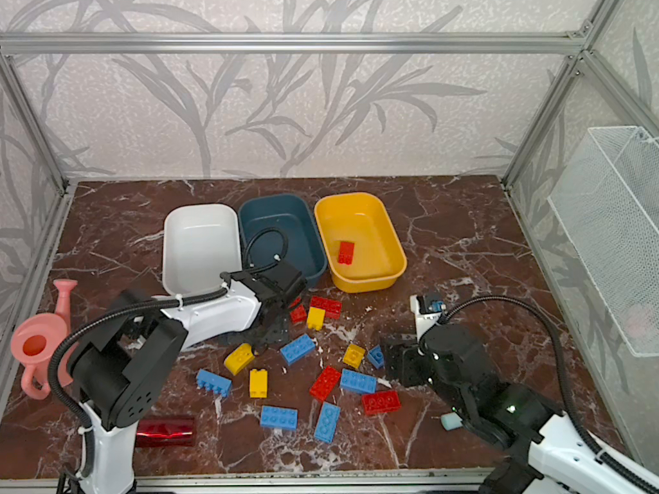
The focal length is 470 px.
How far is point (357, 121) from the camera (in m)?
1.147
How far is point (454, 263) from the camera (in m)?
1.070
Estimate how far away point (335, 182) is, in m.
1.230
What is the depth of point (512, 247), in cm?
109.7
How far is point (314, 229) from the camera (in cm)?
104.9
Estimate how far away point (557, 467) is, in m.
0.528
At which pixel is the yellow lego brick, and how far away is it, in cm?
(258, 380), 87.0 cm
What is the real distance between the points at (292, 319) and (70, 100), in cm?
70.4
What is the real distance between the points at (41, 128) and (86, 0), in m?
0.341
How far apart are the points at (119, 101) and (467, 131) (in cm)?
84.0
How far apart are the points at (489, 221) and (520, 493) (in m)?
0.664
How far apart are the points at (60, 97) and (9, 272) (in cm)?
40.9
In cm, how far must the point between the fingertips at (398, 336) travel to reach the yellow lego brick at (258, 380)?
26.6
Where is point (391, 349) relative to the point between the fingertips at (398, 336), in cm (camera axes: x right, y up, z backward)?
-3.6, 0.2, 9.4
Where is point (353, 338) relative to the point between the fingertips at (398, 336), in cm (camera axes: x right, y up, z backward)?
-5.6, -3.5, -12.3
